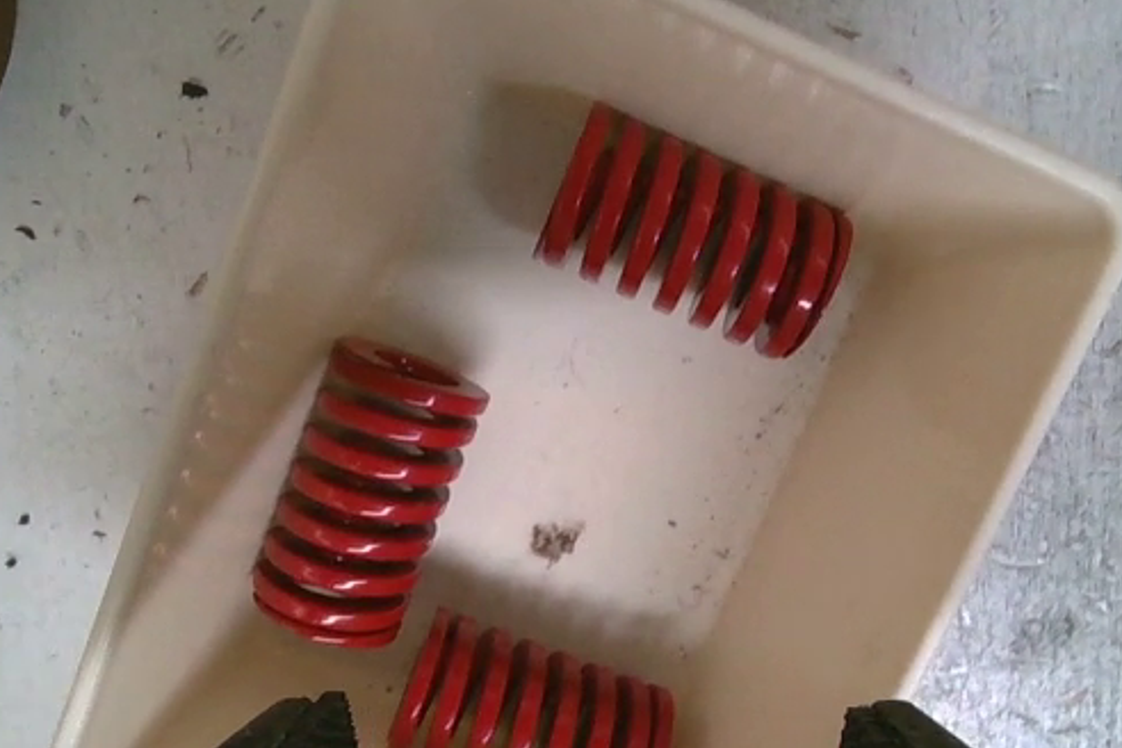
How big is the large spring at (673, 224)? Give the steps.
Real size ≈ 5.0 cm
Endpoints: (564, 178), (833, 292)
Apparent size = √((833 − 564)² + (292 − 178)²) = 292 px
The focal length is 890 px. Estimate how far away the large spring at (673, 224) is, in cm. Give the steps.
Depth = focal length × real size / apparent size = 890 × 5.0 / 292 = 15.2 cm
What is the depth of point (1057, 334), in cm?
11.9
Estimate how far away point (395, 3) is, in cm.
12.2
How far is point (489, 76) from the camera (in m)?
0.168
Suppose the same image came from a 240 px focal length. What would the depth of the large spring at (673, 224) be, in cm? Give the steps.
Depth = focal length × real size / apparent size = 240 × 5.0 / 292 = 4.1 cm
